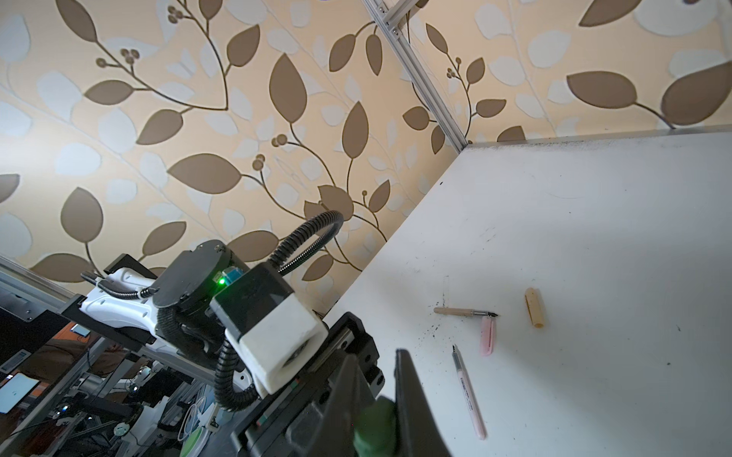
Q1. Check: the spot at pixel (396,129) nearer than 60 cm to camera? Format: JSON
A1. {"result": false}

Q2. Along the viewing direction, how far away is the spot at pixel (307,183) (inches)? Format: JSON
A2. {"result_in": 29}

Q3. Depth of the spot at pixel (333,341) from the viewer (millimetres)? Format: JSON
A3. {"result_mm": 189}

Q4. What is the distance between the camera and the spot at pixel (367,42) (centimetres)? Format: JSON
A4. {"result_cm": 74}

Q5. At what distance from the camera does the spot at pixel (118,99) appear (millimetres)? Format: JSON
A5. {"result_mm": 559}

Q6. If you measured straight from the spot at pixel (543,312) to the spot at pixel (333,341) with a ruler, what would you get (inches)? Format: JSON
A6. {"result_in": 13}

